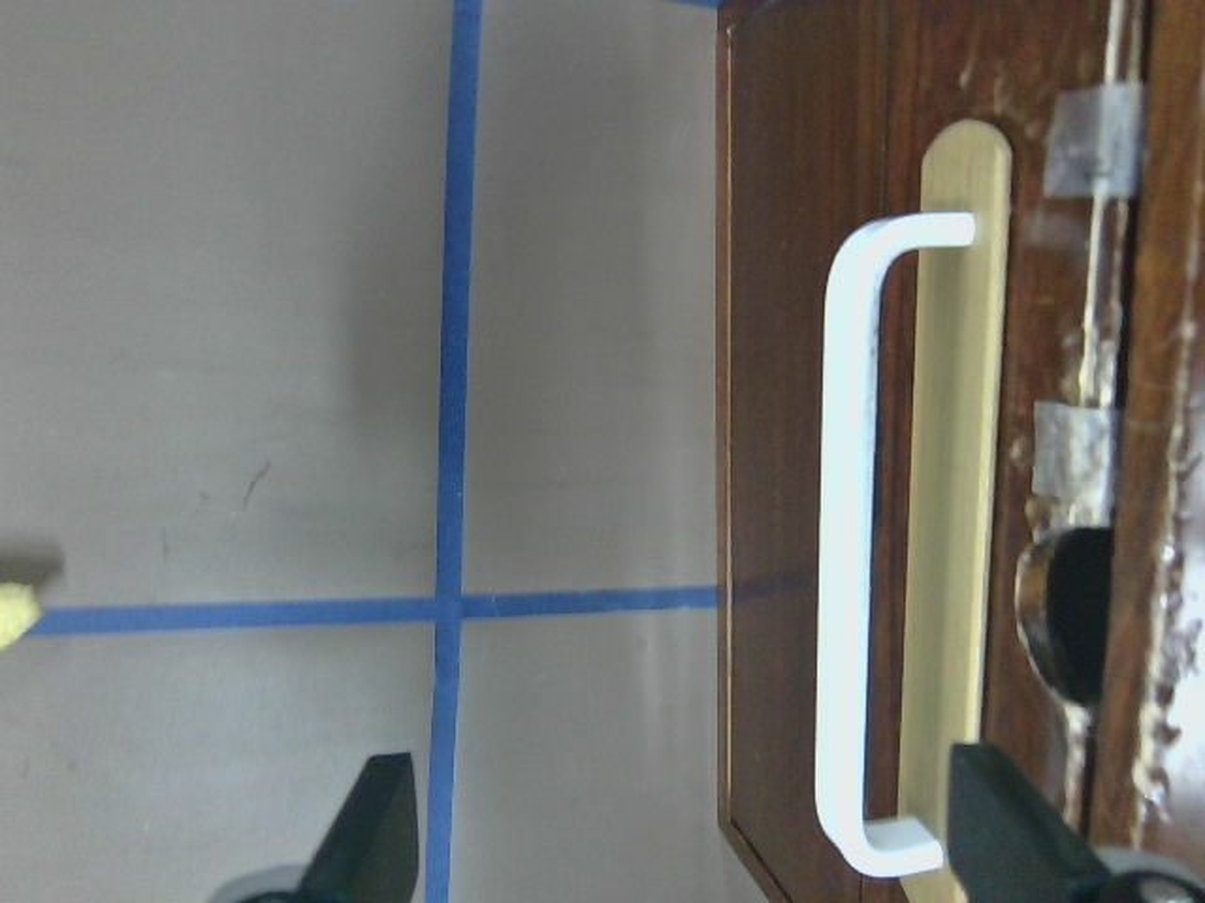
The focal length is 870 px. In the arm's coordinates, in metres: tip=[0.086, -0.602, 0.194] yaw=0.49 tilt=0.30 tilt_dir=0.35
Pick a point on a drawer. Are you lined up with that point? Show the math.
Drawer: at (772, 473)
Where the gripper would land: (500, 532)
Gap right in the picture ≈ 0.093 m
Gap up in the picture ≈ 0.025 m
Picture right, in the arm's axes = (cos(yaw), sin(yaw)) = (cos(0.49), sin(0.49)) = (0.882, 0.471)
Picture up, in the arm's axes = (-sin(yaw), cos(yaw)) = (-0.471, 0.882)
Move = gap right * picture right + gap up * picture up = 0.093 * (0.882, 0.471) + 0.025 * (-0.471, 0.882) = (0.070, 0.066) m
Goal = tip + move = (0.086, -0.602) + (0.070, 0.066) = (0.156, -0.536) m
Distance to move = sqrt(0.070^2 + 0.066^2) = 0.096 m
Lined up (within 0.02 m)? 0.096 >= 0.02, so no
